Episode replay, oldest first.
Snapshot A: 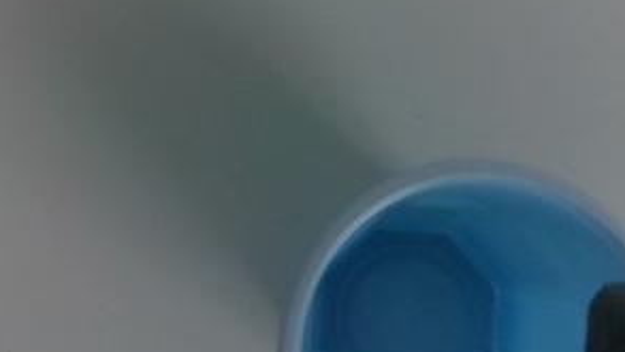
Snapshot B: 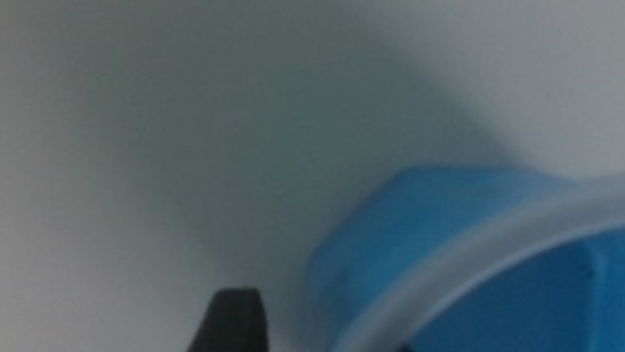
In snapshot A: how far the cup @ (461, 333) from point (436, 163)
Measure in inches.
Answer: about 1.7 inches
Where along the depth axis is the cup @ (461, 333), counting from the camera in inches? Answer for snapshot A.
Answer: about 10.0 inches
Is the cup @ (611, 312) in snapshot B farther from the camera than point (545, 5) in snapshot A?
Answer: no
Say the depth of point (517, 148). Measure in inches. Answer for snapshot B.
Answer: about 6.2 inches
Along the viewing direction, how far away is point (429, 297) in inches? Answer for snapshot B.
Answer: about 6.1 inches
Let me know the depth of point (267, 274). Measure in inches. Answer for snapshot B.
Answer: about 6.1 inches
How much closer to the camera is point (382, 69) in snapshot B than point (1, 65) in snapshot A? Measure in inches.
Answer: 3.7 inches
